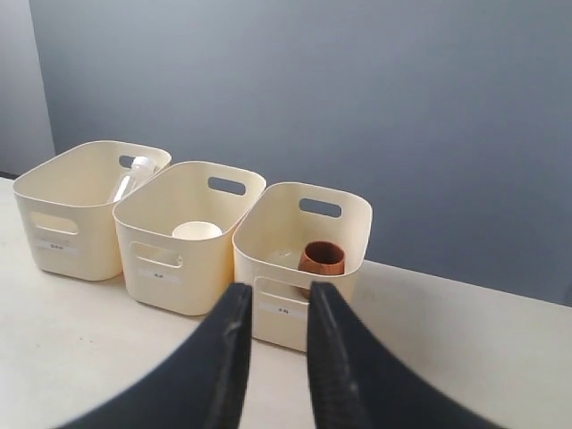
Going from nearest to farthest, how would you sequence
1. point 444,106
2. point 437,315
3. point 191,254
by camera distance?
point 191,254
point 437,315
point 444,106

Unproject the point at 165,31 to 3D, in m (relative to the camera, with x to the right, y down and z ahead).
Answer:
(-0.282, -0.387, 1.051)

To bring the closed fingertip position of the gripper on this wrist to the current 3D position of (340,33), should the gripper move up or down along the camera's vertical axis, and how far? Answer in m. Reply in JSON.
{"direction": "up", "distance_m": 0.378}

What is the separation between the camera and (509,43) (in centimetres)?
86.9

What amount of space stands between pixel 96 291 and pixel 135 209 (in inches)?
5.55

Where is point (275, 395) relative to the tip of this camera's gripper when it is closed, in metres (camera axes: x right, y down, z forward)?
(-0.011, 0.216, 0.428)

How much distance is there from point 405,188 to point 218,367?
40.59 inches

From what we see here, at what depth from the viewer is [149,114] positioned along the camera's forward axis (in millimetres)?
1170

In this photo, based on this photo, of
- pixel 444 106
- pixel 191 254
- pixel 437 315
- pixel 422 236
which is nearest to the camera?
pixel 191 254

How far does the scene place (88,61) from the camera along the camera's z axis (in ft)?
3.75

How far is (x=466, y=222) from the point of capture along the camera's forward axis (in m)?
1.06

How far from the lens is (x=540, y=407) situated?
569mm

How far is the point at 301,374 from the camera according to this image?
58.2cm

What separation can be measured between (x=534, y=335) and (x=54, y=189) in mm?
813

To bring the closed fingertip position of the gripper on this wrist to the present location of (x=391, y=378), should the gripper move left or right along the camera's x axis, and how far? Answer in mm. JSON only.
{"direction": "right", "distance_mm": 18}

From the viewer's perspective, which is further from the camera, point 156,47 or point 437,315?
point 156,47

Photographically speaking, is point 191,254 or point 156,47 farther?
point 156,47

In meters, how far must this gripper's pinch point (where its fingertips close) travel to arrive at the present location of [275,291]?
0.54

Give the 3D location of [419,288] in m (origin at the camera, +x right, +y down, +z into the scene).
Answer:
(0.235, 0.162, 0.771)

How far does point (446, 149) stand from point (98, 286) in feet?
2.49

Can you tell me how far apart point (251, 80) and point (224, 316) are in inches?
39.43

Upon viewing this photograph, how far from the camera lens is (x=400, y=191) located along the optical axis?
42.02 inches

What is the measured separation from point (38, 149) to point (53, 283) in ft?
2.72

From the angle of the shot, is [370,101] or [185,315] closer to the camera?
[185,315]

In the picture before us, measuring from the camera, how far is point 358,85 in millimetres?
984

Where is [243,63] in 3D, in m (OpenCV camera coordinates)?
(-0.097, -0.308, 1.035)

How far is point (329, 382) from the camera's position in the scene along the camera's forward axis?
0.09m
